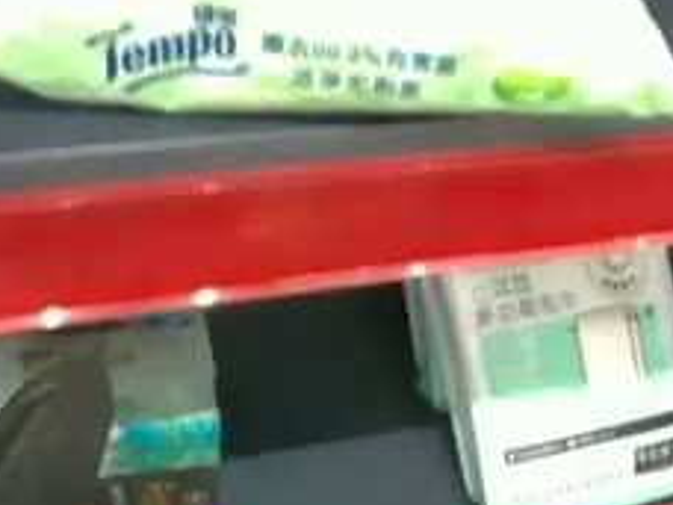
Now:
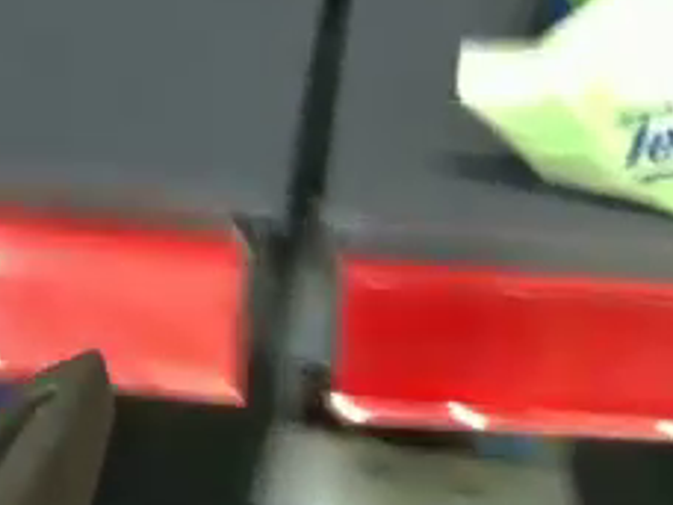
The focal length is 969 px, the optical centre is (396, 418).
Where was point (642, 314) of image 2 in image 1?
[154, 206]
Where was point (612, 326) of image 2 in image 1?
[132, 221]
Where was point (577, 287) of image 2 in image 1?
[91, 194]
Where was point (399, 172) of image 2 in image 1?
out of view
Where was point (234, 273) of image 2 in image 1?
out of view
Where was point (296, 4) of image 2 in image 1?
out of view
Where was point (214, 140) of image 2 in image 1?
out of view
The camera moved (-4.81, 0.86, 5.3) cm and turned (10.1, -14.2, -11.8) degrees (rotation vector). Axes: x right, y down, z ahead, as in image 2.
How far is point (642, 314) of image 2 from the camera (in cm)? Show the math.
In image 1: (154, 206)
Lens distortion: small
Corrected for the turn = (154, 206) rotated by (-10.1, 14.2, 11.8) degrees = (429, 364)
Shift in x = 429 − 642 = -213 px
Pixels from centre = 429 − 396 = 33 px
Depth = (focal length × move right − pixels from centre × move ahead) ÷ shift = (969 × (-4.81) − 33 × 5.3) ÷ (-213) = (-4660.89 − 174.9) ÷ (-213) = -4835.79 ÷ (-213) = 22.7 cm
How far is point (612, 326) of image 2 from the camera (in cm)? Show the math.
In image 1: (132, 221)
Lens distortion: small
Corrected for the turn = (132, 221) rotated by (-10.1, 14.2, 11.8) degrees = (406, 375)
Shift in x = 406 − 612 = -206 px
Pixels from centre = 406 − 396 = 10 px
Depth = (focal length × move right − pixels from centre × move ahead) ÷ shift = (969 × (-4.81) − 10 × 5.3) ÷ (-206) = (-4660.89 − 53) ÷ (-206) = -4713.89 ÷ (-206) = 22.9 cm
